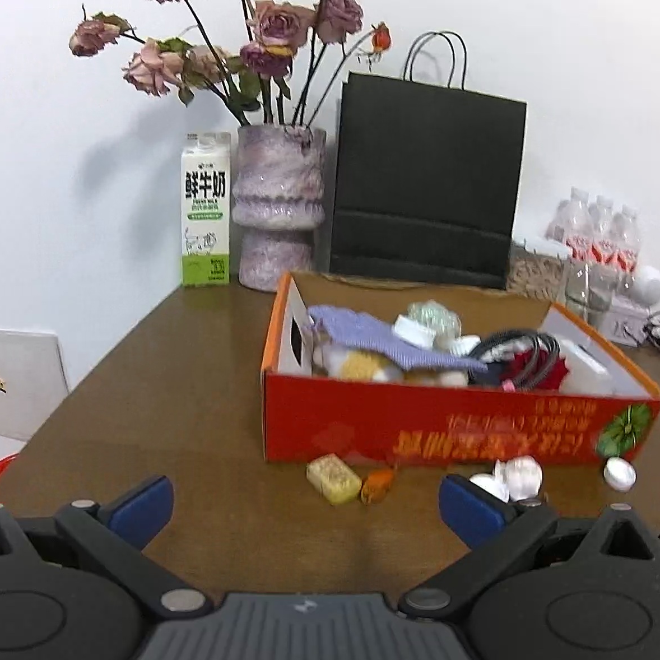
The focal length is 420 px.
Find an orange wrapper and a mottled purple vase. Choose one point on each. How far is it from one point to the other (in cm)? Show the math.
Orange wrapper: at (378, 484), depth ~ 25.9 cm
Mottled purple vase: at (279, 207), depth ~ 53.2 cm
Gap across the image ~ 30.8 cm
Depth gap = 53.2 - 25.9 = 27.3 cm
Distance = sqrt(gap across the image**2 + depth gap**2) = sqrt(30.8**2 + 27.3**2) = 41.2 cm
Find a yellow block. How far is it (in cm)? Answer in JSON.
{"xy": [334, 478], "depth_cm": 25.8}
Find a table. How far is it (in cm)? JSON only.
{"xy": [176, 392], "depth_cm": 36.1}
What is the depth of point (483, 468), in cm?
28.6
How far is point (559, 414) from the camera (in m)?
0.26
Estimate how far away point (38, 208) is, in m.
0.67
